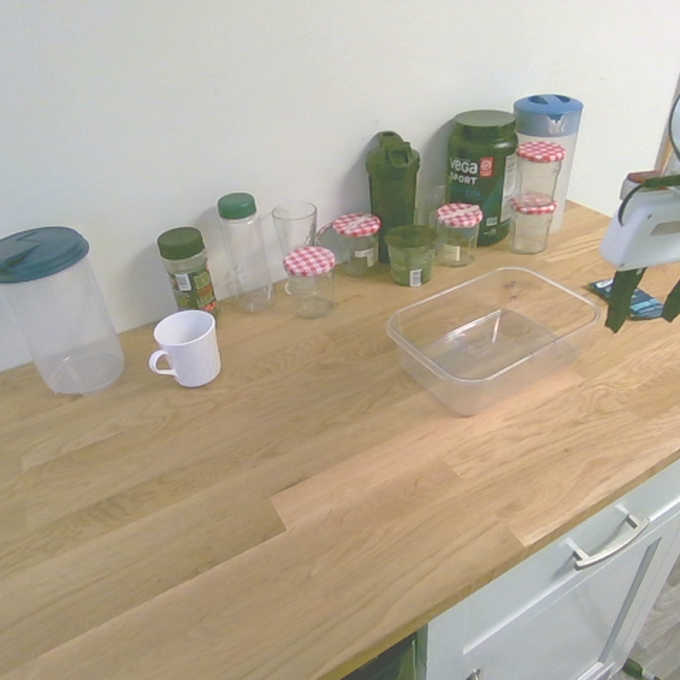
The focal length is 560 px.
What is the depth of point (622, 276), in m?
0.624
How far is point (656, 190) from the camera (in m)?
0.558
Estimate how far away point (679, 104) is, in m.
0.444
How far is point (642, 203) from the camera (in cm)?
55.2
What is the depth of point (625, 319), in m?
0.653
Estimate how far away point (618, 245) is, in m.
0.572
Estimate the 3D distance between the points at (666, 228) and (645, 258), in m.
0.035
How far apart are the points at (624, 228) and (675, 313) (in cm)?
19.1
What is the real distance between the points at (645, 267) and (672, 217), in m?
0.063
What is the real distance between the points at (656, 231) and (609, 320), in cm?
13.2
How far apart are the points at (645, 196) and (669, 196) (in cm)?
3.2
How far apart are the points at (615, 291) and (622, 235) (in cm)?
9.7
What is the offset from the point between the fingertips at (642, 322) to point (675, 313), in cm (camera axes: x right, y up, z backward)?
4.0, 1.0, 0.1
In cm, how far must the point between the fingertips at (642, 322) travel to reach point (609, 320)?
5.1
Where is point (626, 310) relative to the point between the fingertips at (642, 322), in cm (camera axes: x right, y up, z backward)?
-4.0, 1.2, 4.3
